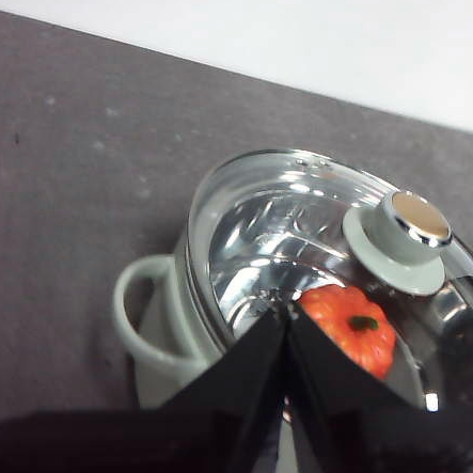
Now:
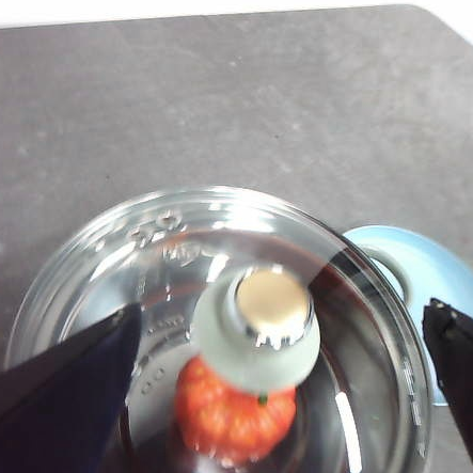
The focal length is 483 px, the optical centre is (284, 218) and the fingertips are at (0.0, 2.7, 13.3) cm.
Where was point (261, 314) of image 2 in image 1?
[410, 218]
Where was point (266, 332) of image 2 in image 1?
[414, 229]
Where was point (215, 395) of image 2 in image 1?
[328, 314]
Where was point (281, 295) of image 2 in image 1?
[426, 213]
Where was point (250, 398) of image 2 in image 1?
[362, 322]
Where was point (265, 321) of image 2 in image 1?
[412, 224]
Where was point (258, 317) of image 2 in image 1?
[408, 220]
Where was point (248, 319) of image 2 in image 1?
[400, 216]
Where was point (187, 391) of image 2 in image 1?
[303, 307]
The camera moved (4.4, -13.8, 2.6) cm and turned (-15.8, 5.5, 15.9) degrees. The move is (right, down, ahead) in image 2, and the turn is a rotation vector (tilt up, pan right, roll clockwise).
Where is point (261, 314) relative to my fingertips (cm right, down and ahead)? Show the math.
Match in image 1: (410, 218)
Lens distortion: small
Corrected for the turn = (410, 218) rotated by (15.8, -5.5, -15.9) degrees = (343, 55)
Shift in y = 55 - 314 = -259 px
Pixels from centre = 55 - 218 = -163 px
Depth = (focal length · move down - pixels from centre · move ahead) / shift = (483 · (-13.8) - (-163) · 2.6) / (-259) = (-6665.4 - (-423.8)) / (-259) = -6241.6 / (-259) = 24.1 cm
Right of the camera = (x - centre x) · depth / focal length = (261 - 284) · 24.1 / 483 = -1.1 cm
Down from the camera = (y - centre y) · depth / focal length = (314 - 218) · 24.1 / 483 = 4.8 cm
From the fingertips = (right, down, depth) - fingertips = (-1.1, 4.8, 24.1) - (0.0, 2.7, 13.3) = (-1.1, 2.1, 10.8) cm
Would closing now pinch that exact spot? no
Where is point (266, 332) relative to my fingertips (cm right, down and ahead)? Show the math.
Match in image 1: (414, 229)
Lens distortion: small
Corrected for the turn = (414, 229) rotated by (15.8, -5.5, -15.9) degrees = (349, 65)
Shift in y = 65 - 332 = -267 px
Pixels from centre = 65 - 218 = -153 px
Depth = (focal length · move down - pixels from centre · move ahead) / shift = (483 · (-13.8) - (-153) · 2.6) / (-267) = (-6665.4 - (-397.8)) / (-267) = -6267.6 / (-267) = 23.5 cm
Right of the camera = (x - centre x) · depth / focal length = (266 - 284) · 23.5 / 483 = -0.9 cm
Down from the camera = (y - centre y) · depth / focal length = (332 - 218) · 23.5 / 483 = 5.5 cm
From the fingertips = (right, down, depth) - fingertips = (-0.9, 5.5, 23.5) - (0.0, 2.7, 13.3) = (-0.9, 2.8, 10.2) cm
Would closing now pinch that exact spot? no
